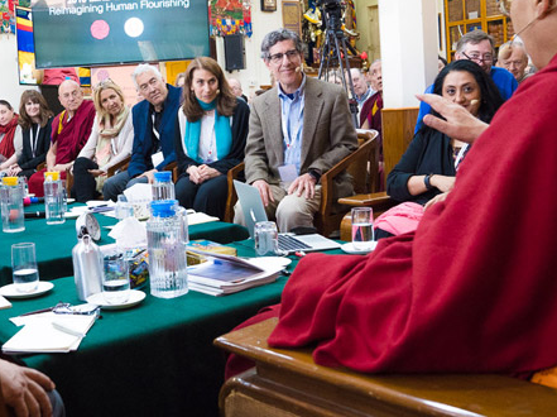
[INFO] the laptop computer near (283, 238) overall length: 0.36 m.
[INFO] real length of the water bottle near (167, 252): 0.24 m.
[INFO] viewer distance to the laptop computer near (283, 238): 2.59 m.
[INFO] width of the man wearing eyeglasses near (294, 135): 0.48 m.
